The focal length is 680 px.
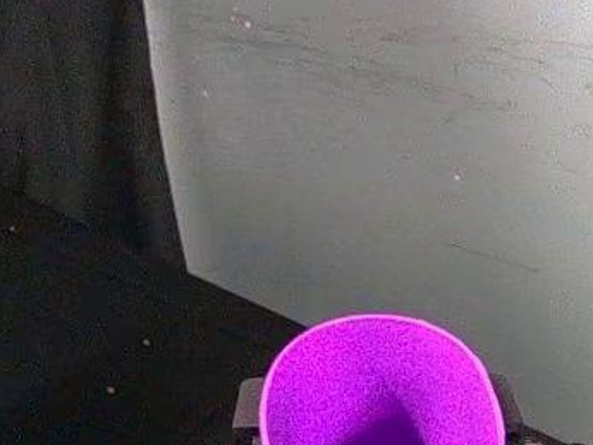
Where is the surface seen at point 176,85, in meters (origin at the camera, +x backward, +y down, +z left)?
(-1.015, -0.208, 0.181)

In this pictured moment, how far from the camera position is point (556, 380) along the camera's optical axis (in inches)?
31.86

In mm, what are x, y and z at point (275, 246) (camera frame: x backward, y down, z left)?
(-1016, 34, 30)

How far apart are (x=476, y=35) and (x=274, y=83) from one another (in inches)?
11.68

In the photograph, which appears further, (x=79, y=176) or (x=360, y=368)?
(x=79, y=176)

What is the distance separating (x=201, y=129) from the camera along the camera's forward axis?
3.335ft

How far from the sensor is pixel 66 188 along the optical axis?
39.61 inches

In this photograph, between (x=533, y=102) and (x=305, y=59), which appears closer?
(x=533, y=102)

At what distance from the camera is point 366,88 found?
0.81 meters

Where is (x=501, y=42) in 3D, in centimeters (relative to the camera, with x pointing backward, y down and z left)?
(-68.8, -19.0, -21.5)

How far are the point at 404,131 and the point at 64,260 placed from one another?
1.328 feet

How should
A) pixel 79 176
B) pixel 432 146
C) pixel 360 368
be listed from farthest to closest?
1. pixel 79 176
2. pixel 432 146
3. pixel 360 368

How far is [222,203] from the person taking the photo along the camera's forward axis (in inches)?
41.47

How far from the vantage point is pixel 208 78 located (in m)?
0.97

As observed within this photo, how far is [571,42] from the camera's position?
0.65 meters

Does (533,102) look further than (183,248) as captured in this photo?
No

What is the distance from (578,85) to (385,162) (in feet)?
0.84

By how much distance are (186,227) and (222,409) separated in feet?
2.12

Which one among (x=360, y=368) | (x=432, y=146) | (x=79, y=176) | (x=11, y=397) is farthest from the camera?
(x=79, y=176)

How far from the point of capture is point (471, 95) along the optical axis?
731 mm

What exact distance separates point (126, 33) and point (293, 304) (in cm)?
46.2

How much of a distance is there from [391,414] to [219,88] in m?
0.84

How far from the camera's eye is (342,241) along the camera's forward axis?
0.93m
